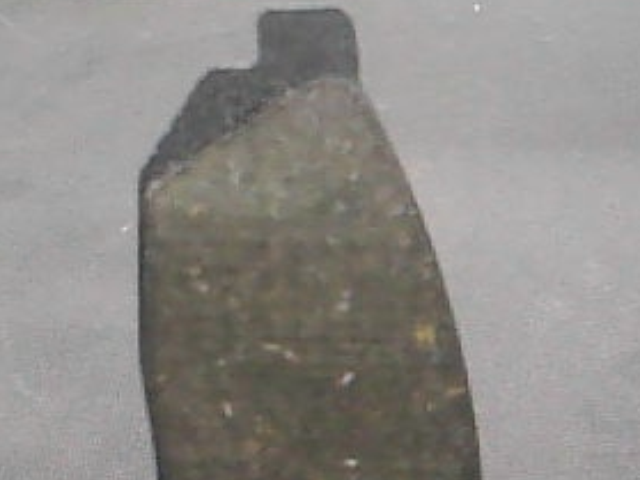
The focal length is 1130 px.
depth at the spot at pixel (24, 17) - 103.0 cm
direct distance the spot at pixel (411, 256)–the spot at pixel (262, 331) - 1.7 cm
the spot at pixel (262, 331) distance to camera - 11.4 cm
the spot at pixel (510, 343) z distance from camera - 55.2 cm
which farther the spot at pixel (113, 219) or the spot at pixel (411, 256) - The spot at pixel (113, 219)
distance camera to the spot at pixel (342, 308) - 11.4 cm
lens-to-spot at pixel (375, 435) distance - 11.5 cm
